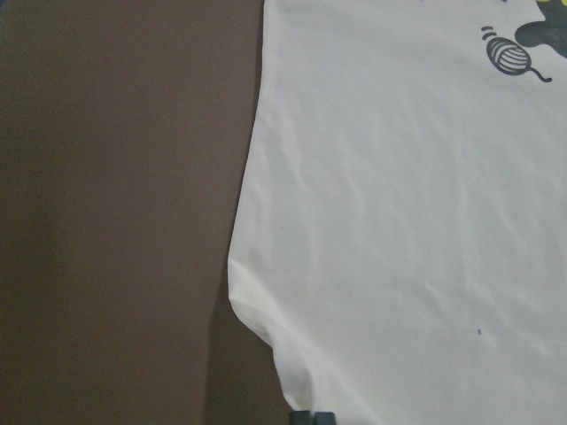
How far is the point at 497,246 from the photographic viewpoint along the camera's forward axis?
0.23 meters

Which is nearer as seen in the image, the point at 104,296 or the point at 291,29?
the point at 104,296

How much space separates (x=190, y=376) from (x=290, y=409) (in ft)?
0.16

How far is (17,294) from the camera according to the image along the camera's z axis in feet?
0.64

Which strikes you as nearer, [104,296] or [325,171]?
[104,296]

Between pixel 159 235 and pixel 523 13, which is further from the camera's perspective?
pixel 523 13

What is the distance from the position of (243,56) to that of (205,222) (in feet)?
0.34

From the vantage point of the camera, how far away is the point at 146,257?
0.21 metres

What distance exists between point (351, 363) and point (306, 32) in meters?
0.20

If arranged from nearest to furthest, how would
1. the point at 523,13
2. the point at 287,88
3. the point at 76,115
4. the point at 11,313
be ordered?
the point at 11,313
the point at 76,115
the point at 287,88
the point at 523,13

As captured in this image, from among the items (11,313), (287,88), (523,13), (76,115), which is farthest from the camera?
(523,13)

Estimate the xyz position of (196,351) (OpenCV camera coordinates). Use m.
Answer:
(-0.042, 0.066, 0.198)

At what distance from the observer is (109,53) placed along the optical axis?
23.4 cm

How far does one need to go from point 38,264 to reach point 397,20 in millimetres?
253

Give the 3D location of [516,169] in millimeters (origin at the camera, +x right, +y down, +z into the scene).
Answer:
(141, -27, 249)

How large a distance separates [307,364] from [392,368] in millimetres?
62

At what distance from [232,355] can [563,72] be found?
0.913 feet

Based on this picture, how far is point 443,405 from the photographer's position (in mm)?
206

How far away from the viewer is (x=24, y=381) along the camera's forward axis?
0.606 feet

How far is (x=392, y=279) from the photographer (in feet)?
0.72

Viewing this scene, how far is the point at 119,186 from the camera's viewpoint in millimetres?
214

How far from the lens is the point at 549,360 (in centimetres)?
21.9

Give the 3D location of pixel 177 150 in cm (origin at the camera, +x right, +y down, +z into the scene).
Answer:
(-5.8, -3.5, 22.3)
